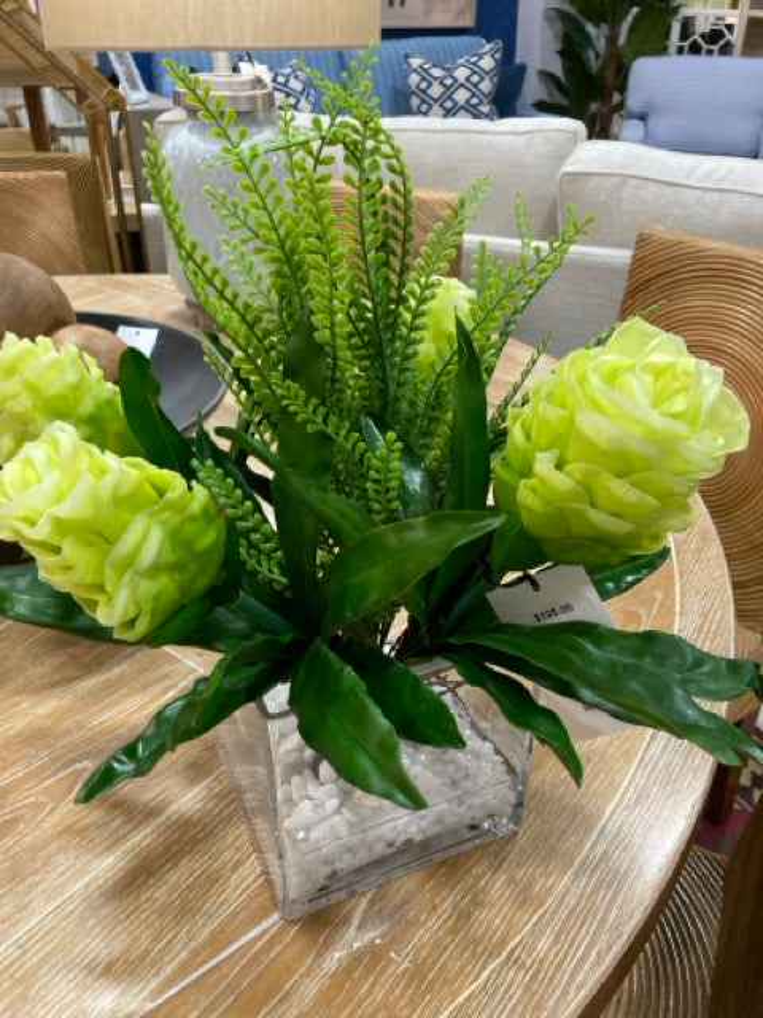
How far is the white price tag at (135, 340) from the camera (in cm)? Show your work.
Edges: (116, 333), (157, 338)
Physical span ≈ 5.1 cm
Span in the image = sqrt((157 - 116)^2 + (338 - 333)^2) = 41 px
Focal length ≈ 900 px
Depth = focal length * physical span / span in the image = 900 * 5.1 / 41 = 112.0 cm
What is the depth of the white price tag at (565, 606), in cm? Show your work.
Edges: (532, 574), (613, 734)
Physical span ≈ 8.3 cm
Span in the image = sqrt((613 - 532)^2 + (734 - 574)^2) = 179 px
Depth = focal length * physical span / span in the image = 900 * 8.3 / 179 = 41.7 cm
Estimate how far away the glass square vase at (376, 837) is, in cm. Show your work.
Edges: (253, 844), (528, 734)
Physical span ≈ 15.3 cm
Span in the image = sqrt((528 - 253)^2 + (844 - 734)^2) = 296 px
Depth = focal length * physical span / span in the image = 900 * 15.3 / 296 = 46.5 cm
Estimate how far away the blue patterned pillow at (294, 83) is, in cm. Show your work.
Edges: (294, 60), (294, 111)
Physical span ≈ 22.2 cm
Span in the image = 111 - 60 = 51 px
Depth = focal length * physical span / span in the image = 900 * 22.2 / 51 = 391.8 cm
